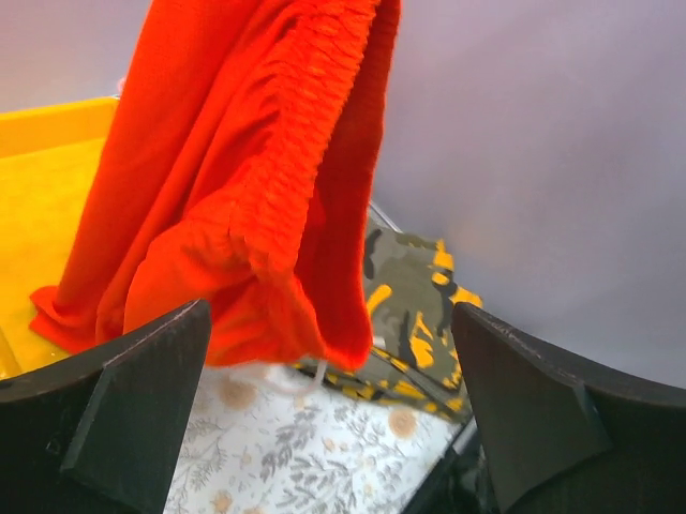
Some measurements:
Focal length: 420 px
Prompt: What's the range from the camera to point (173, 446)? Round it. Use a full sentence.
Response: Relative to the camera, point (173, 446) sits at a depth of 12 centimetres.

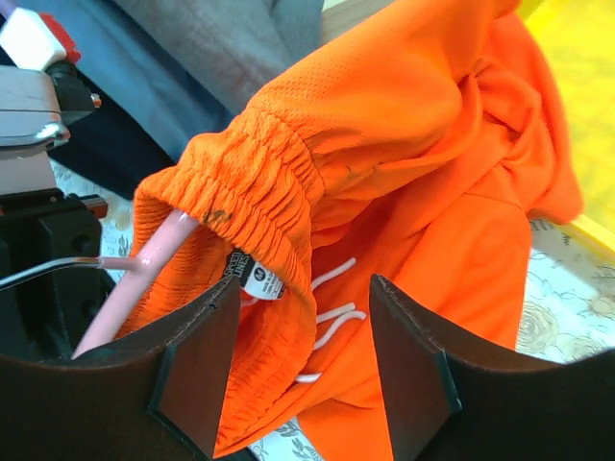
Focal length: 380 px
Prompt: What's the range from the camera to point (232, 203)? Round it. Use a full sentence.
Response: Relative to the camera, point (232, 203) sits at a depth of 13 centimetres.

